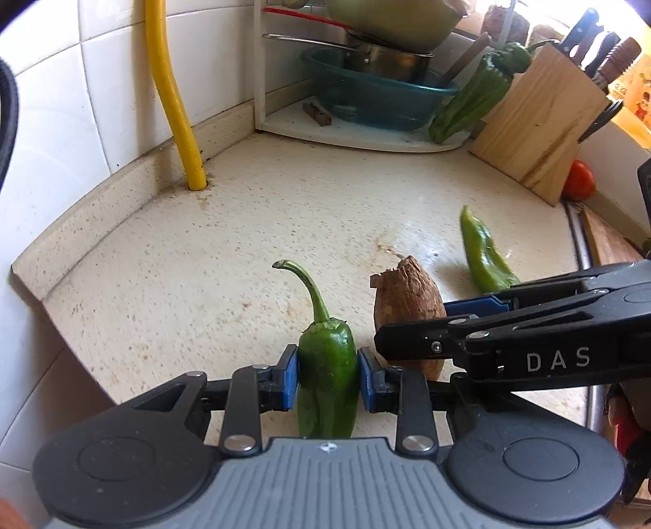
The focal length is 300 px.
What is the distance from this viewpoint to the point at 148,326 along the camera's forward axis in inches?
6.85

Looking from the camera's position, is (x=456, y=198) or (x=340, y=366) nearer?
(x=340, y=366)

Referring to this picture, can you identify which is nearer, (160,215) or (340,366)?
(340,366)

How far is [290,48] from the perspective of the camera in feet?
0.991

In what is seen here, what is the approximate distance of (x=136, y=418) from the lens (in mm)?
61

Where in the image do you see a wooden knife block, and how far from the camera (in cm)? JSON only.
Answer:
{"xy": [537, 122], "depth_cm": 29.5}

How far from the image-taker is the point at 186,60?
0.671ft

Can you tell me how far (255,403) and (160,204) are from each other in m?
0.243

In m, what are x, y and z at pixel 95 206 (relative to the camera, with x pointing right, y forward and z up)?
(-0.197, 0.192, 0.063)

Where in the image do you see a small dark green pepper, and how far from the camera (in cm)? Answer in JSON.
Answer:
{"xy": [328, 379], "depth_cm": 12.4}

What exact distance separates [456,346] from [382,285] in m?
0.065

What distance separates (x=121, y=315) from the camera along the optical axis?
175mm

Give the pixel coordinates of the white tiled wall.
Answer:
[53, 122]

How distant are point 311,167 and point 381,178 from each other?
0.075 metres

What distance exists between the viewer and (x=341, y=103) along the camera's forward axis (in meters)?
0.338

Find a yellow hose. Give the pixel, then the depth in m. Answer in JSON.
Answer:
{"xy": [175, 102], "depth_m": 0.201}

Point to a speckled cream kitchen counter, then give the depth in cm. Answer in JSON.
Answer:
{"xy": [326, 212], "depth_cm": 26.2}

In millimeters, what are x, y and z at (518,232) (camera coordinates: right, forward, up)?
(209, 293, 54)

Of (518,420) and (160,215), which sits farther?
(160,215)

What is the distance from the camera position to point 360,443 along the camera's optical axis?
61 mm

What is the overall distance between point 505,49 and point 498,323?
43.2cm

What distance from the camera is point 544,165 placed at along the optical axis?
325 millimetres

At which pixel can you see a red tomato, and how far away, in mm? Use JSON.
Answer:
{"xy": [578, 181], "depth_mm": 336}
